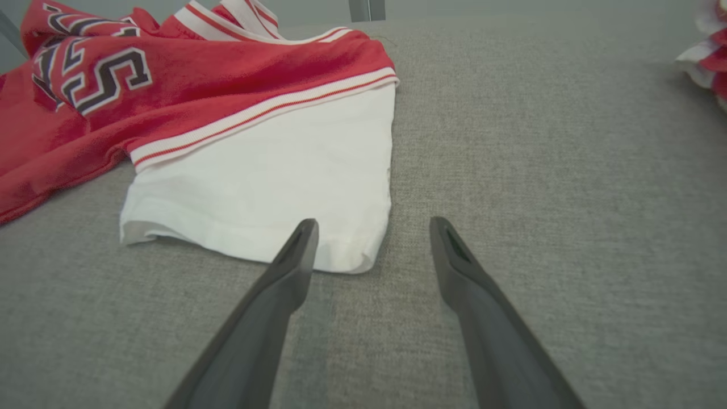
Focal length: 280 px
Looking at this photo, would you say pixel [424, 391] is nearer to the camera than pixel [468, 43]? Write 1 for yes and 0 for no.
1

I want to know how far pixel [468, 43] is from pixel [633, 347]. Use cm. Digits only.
21.9

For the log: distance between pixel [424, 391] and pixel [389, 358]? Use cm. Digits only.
1.4

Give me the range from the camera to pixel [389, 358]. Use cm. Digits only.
9.3

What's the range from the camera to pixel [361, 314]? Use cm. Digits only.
10.2

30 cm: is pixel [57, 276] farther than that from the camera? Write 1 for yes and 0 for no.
0

